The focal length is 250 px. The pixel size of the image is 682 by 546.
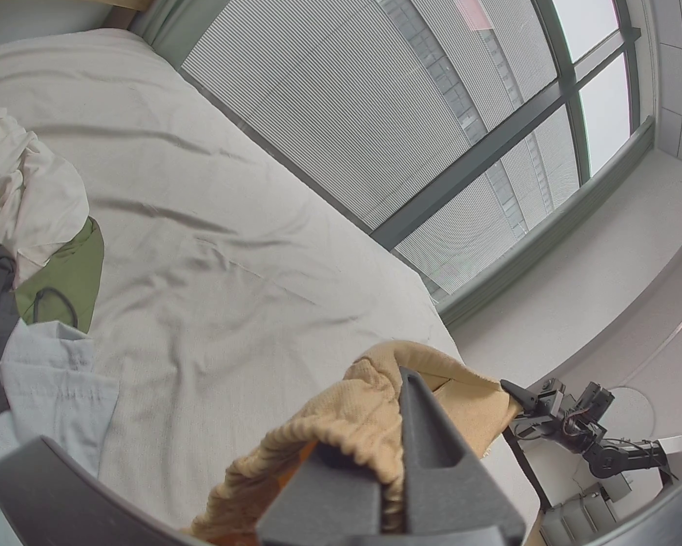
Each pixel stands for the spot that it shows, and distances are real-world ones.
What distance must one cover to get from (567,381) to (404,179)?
235.6cm

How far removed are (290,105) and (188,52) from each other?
0.494 metres

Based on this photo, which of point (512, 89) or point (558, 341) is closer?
point (512, 89)

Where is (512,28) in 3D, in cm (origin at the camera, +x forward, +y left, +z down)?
(75.3, -86.7, -129.4)

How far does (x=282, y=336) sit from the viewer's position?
0.462 meters

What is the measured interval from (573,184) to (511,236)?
2.342 ft

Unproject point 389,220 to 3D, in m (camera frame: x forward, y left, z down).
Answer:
(1.515, -0.295, -0.326)

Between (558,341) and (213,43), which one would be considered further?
(558,341)

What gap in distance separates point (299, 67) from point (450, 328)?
2128mm

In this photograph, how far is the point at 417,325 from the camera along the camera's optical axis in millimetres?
1011

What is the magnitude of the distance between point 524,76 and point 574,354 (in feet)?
6.335

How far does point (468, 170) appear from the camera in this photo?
1226 mm

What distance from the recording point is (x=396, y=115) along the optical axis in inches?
43.01

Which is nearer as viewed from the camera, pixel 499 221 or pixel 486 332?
pixel 499 221

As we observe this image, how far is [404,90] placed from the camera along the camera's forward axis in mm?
1005

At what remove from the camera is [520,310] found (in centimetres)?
171.6

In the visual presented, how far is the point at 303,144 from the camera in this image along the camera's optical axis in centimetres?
113.6

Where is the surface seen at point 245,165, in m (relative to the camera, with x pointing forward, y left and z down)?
(0.760, 0.317, -0.337)

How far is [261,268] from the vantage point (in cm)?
52.7

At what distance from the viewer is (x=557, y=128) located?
3.614ft

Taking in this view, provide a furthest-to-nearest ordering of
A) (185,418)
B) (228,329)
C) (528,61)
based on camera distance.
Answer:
1. (528,61)
2. (228,329)
3. (185,418)

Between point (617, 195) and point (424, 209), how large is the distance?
1888mm

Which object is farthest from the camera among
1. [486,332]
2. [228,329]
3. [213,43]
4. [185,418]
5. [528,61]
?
[486,332]
